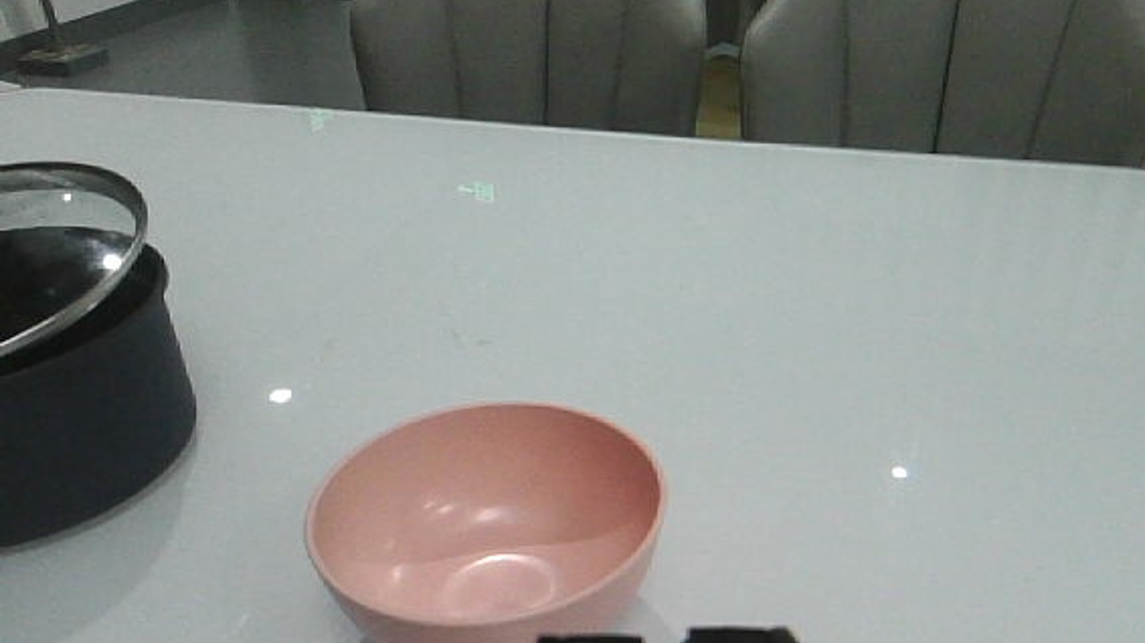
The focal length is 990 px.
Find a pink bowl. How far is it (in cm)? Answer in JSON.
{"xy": [488, 528], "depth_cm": 43.5}
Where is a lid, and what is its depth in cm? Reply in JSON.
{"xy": [65, 205], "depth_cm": 51.2}
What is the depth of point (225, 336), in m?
0.607
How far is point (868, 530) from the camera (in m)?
0.459
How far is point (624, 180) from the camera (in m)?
0.828
